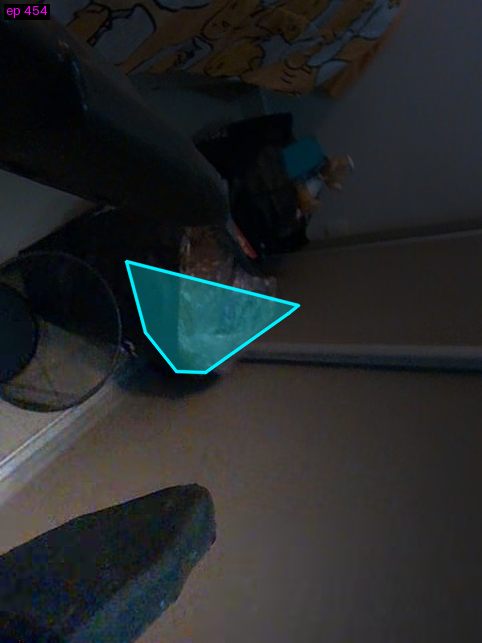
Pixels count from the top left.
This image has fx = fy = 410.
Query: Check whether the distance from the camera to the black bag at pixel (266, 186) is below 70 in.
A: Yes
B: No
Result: A
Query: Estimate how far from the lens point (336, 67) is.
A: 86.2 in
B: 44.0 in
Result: B
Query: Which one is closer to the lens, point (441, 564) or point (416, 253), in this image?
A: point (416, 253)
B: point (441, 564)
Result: B
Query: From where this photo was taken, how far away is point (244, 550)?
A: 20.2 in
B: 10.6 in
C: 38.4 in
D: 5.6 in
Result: A
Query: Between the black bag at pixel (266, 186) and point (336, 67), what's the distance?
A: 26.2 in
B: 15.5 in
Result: B
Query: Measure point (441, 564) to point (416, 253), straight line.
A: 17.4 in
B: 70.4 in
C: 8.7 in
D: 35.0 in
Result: D
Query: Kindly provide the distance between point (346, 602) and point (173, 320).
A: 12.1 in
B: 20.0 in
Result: B
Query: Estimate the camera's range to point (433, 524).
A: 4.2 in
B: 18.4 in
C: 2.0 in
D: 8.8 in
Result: B
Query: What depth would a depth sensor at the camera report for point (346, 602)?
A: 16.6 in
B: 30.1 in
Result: A
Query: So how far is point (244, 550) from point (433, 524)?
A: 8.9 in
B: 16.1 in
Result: A
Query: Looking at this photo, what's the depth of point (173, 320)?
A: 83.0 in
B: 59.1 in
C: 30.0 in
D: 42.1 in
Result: C
